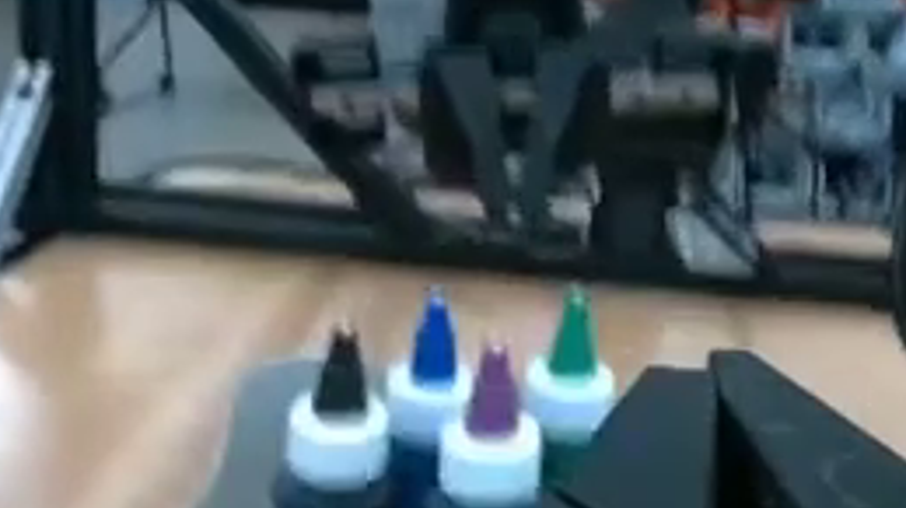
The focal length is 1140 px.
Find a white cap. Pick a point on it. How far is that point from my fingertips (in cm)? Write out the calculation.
Where the fingertips would meet: pixel (708, 391), depth ≈ 10.9 cm
White cap: pixel (337, 450), depth ≈ 30.1 cm
Ahead = object depth - fingertip depth = 30.1 - 10.9 = 19.2 cm
Right of the fingertips ≈ -8.0 cm
Down from the fingertips ≈ 4.9 cm
Distance = √(ahead² + right² + down²) = √(19.2² + (-8.0)² + 4.9²) = 21.4 cm
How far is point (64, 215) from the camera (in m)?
0.707
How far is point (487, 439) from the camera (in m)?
0.299
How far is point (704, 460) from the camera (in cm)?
8.0
